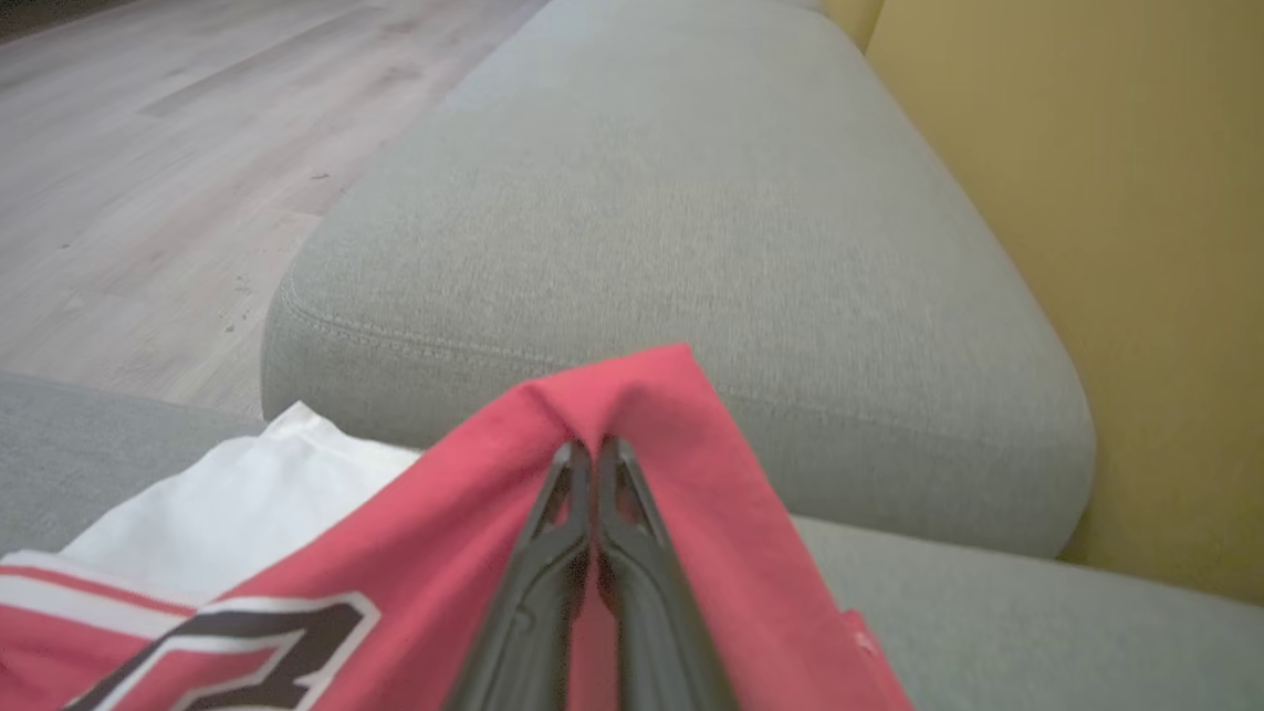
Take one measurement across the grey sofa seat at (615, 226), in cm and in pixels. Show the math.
True size ≈ 50.3 cm
Edge pixels: (359, 180), (1034, 302)
Size in pixels = sqrt((1034 - 359)^2 + (302 - 180)^2) = 686 px
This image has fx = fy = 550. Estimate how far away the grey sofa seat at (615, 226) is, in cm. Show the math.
Depth = focal length * true size / size in pixels = 550 * 50.3 / 686 = 40.3 cm
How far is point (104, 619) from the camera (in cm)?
13.8
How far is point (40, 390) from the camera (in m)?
0.224
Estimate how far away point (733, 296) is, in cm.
33.5
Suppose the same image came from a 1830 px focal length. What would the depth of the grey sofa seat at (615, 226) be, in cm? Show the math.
Depth = focal length * true size / size in pixels = 1830 * 50.3 / 686 = 134.2 cm
